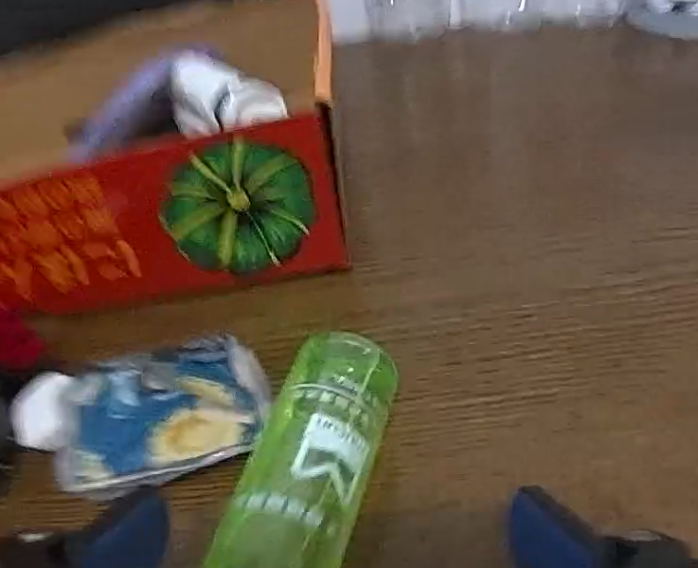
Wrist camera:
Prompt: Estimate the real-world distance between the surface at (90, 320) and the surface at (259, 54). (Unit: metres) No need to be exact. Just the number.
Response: 0.23

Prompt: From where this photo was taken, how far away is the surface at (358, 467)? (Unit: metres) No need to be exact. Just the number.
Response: 0.18

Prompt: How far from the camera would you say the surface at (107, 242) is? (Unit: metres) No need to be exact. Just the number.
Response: 0.26

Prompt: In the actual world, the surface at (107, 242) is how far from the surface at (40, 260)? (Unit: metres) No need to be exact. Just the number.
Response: 0.03

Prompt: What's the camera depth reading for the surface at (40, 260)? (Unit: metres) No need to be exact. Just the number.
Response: 0.27

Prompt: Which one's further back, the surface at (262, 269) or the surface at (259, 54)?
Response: surface at (259, 54)

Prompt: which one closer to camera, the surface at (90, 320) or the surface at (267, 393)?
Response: surface at (267, 393)

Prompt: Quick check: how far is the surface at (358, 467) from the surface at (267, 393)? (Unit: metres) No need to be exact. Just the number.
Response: 0.05

